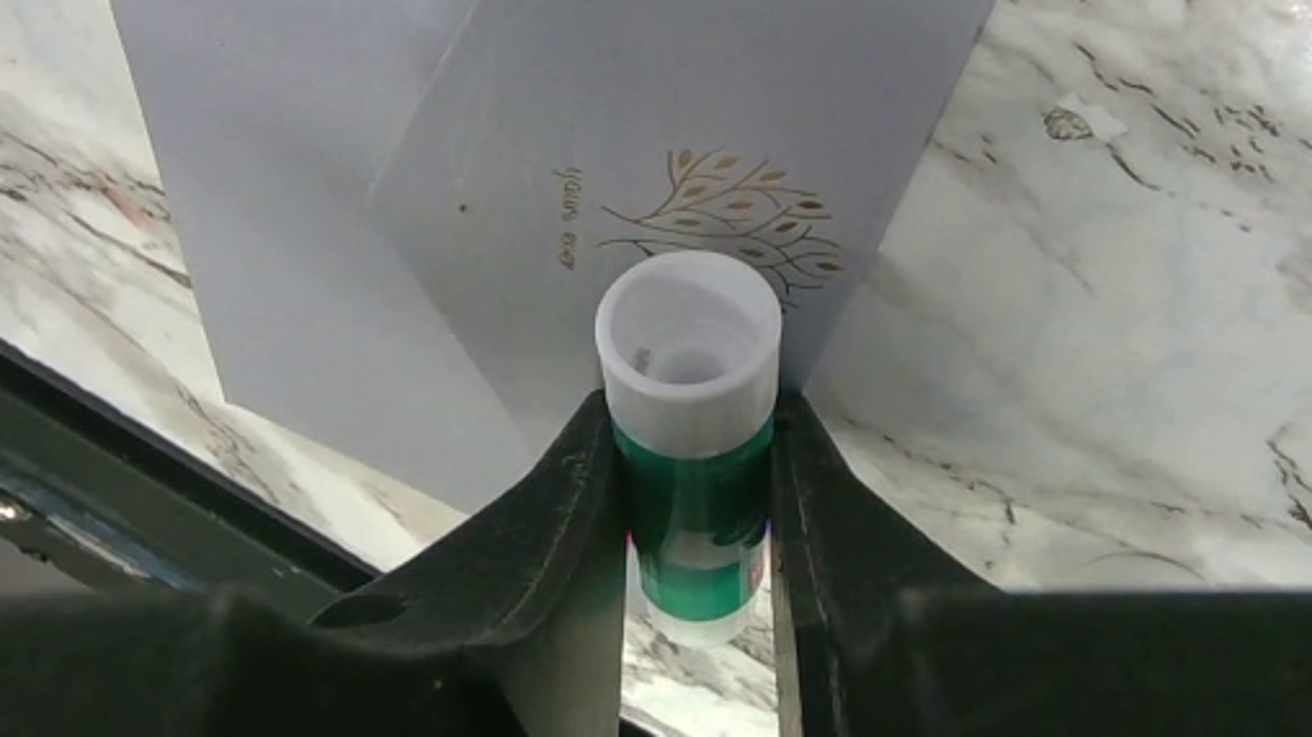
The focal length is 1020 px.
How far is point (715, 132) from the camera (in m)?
0.12
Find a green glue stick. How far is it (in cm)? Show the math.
Location: (692, 323)
Edges: (619, 449), (766, 449)
Span in the image = 766 - 619 = 147 px
Actual span ≈ 1.7 cm
Distance from the camera = focal length · actual span / span in the image = 1020 · 1.7 / 147 = 11.8 cm
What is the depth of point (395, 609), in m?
0.07
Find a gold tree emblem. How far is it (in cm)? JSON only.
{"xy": [730, 207], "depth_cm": 12.6}
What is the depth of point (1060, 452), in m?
0.14
